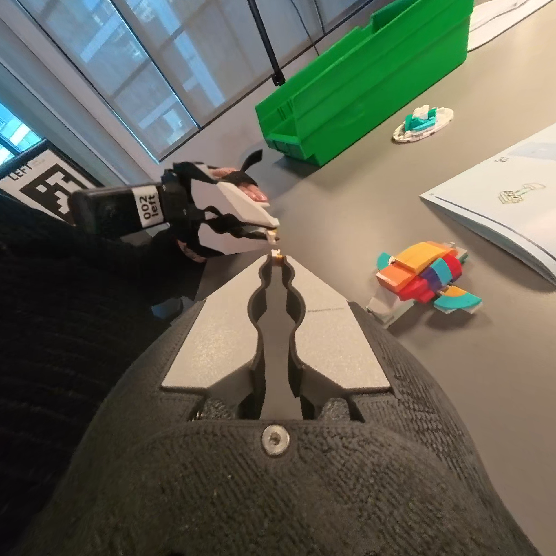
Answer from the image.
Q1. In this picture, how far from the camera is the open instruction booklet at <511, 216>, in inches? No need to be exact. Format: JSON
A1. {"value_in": 6}

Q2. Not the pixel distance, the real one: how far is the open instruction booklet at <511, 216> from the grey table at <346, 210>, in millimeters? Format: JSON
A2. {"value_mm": 140}

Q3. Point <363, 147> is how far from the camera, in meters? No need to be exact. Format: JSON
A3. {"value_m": 0.34}

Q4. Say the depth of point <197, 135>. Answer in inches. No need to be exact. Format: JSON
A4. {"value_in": 104}

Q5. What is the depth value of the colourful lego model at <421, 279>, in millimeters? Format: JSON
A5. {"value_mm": 138}

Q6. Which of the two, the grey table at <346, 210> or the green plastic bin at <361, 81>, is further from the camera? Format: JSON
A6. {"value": "green plastic bin"}

